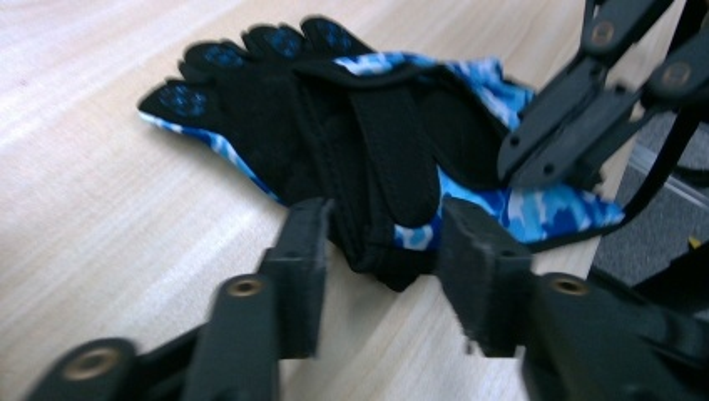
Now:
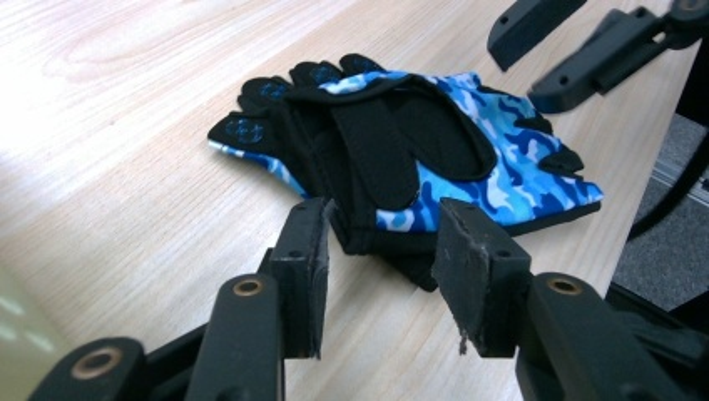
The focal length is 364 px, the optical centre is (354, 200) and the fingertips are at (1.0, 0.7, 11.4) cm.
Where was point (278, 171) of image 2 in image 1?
[223, 149]
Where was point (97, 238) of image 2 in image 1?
[2, 222]
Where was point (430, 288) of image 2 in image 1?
[397, 286]
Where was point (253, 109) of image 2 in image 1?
[193, 75]
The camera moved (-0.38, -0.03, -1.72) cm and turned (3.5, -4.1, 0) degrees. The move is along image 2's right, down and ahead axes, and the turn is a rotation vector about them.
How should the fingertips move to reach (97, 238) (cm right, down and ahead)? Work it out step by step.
Match in image 1: (2, 222)
Lens distortion: small
Without the rotation = (2, 222) rotated by (-3.5, 4.1, 0) degrees = (48, 242)
Disparity in x = 48 - 97 = -49 px
Pixels from centre = 48 - 354 = -306 px
Depth = (focal length * move right - pixels from centre * move ahead) / disparity = (364 * (-0.38) - (-306) * (-1.72)) / (-49) = (-138.32 - 526.32) / (-49) = -664.64 / (-49) = 13.6 cm
Right of the camera = (x - centre x) * depth / focal length = (97 - 354) * 13.6 / 364 = -9.6 cm
Down from the camera = (y - centre y) * depth / focal length = (238 - 200) * 13.6 / 364 = 1.4 cm
From the fingertips = (right, down, depth) - fingertips = (-9.6, 1.4, 13.6) - (1.0, 0.7, 11.4) = (-10.6, 0.7, 2.2) cm
If I closed now, would that point be between the fingertips? no
